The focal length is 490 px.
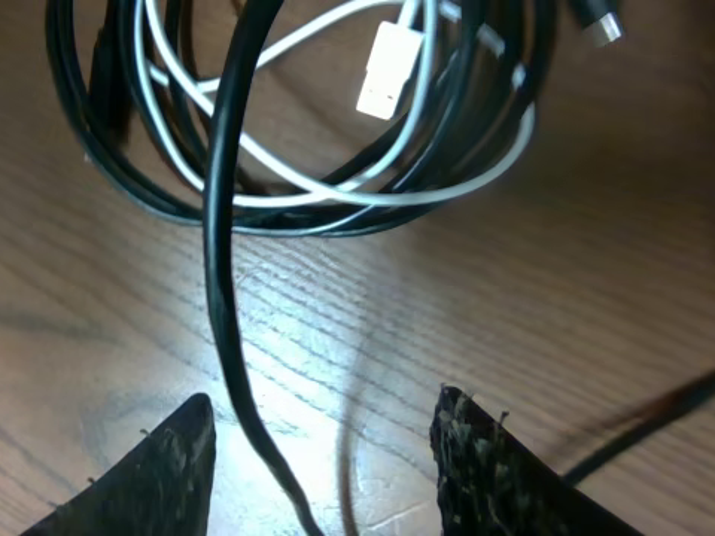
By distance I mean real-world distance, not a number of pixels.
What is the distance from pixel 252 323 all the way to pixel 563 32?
13.6cm

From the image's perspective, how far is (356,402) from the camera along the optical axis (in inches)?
6.82

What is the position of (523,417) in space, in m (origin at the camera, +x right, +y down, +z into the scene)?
(0.055, 0.050, 0.165)

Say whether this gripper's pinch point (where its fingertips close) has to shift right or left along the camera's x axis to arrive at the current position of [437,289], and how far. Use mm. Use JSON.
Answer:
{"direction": "right", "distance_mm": 35}

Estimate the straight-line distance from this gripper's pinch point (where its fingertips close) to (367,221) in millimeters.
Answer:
78

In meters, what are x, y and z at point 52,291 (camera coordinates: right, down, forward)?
(-0.123, 0.009, 0.185)

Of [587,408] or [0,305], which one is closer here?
[587,408]

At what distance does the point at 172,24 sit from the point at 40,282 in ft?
0.37

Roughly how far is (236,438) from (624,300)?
143 millimetres

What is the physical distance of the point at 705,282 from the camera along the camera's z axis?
151 mm

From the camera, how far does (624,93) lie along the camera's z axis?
5.76 inches

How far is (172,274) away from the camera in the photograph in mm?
176

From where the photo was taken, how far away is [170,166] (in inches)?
6.69

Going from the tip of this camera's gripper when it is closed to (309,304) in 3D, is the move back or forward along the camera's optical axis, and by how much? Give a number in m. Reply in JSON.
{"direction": "forward", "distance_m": 0.076}

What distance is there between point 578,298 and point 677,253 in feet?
0.10

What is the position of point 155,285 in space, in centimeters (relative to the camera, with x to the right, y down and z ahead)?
(-7.7, 0.7, 17.8)

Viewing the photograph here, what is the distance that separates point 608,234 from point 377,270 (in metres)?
0.07

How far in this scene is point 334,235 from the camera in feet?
0.53

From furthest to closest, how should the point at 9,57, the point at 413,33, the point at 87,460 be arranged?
the point at 87,460 → the point at 9,57 → the point at 413,33

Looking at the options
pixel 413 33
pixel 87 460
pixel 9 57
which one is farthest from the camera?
pixel 87 460

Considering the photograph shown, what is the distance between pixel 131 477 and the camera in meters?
0.06

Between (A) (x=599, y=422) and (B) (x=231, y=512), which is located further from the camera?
(B) (x=231, y=512)

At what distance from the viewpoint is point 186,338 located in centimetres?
17.9

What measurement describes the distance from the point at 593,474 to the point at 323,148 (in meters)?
0.14

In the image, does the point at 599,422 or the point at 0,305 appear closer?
the point at 599,422

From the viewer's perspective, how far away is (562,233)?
0.507 feet

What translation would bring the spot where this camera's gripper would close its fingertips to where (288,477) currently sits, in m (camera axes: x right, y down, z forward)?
(-0.017, 0.044, 0.084)
